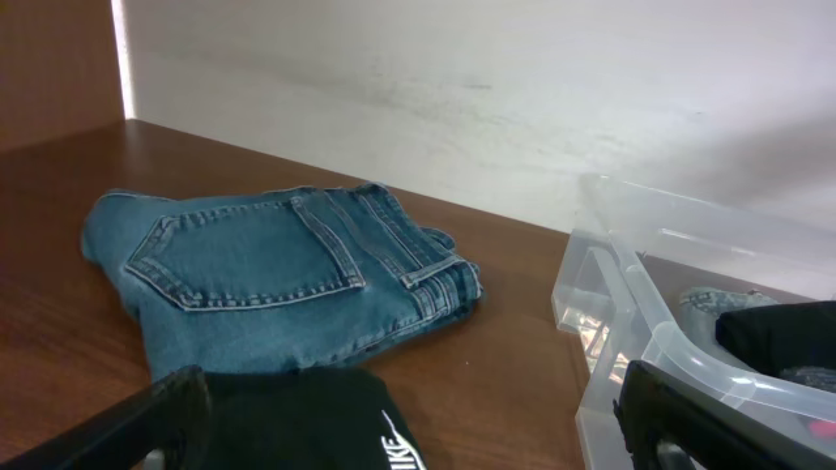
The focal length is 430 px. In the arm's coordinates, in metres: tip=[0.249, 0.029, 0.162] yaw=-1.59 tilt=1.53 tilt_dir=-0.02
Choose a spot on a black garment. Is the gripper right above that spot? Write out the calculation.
Black garment: pixel (779, 337)
Where the gripper would land: below the image
Error right in the image ≈ 0.307 m
Error up in the image ≈ 0.186 m
Image right, in the arm's axes = (cos(yaw), sin(yaw)) = (cos(-1.59), sin(-1.59)) = (-0.019, -1.000)
Image up, in the arm's axes = (-sin(yaw), cos(yaw)) = (1.000, -0.019)
Move = error right · image right + error up · image up = 0.307 · (-0.019, -1.000) + 0.186 · (1.000, -0.019) = (0.180, -0.311) m
New position = tip + move = (0.249, 0.029) + (0.180, -0.311) = (0.429, -0.282) m
Length of the move = √(0.180² + (-0.311)²) = 0.359 m
Lined up (within 0.02 m)? 0.359 ≥ 0.02, so no
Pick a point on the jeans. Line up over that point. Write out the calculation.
Jeans: pixel (280, 281)
Where the gripper would land: below the image
Error right in the image ≈ -0.080 m
Error up in the image ≈ 0.189 m
Image right, in the arm's axes = (cos(yaw), sin(yaw)) = (cos(-1.59), sin(-1.59)) = (-0.019, -1.000)
Image up, in the arm's axes = (-sin(yaw), cos(yaw)) = (1.000, -0.019)
Move = error right · image right + error up · image up = -0.080 · (-0.019, -1.000) + 0.189 · (1.000, -0.019) = (0.191, 0.076) m
New position = tip + move = (0.249, 0.029) + (0.191, 0.076) = (0.440, 0.105) m
Length of the move = √(0.191² + 0.076²) = 0.206 m
Lined up before moving (within 0.02 m)? 0.206 ≥ 0.02, so no
